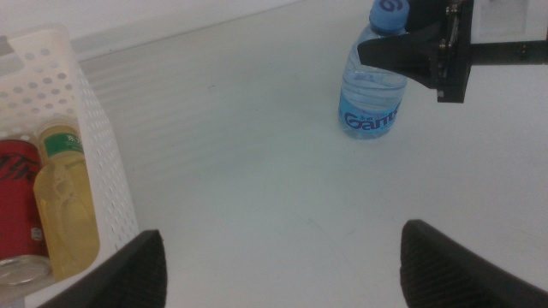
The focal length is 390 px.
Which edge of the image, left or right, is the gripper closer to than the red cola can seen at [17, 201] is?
right
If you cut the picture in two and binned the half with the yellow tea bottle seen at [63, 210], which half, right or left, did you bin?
left
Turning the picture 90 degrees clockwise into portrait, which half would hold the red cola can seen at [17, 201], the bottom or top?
top
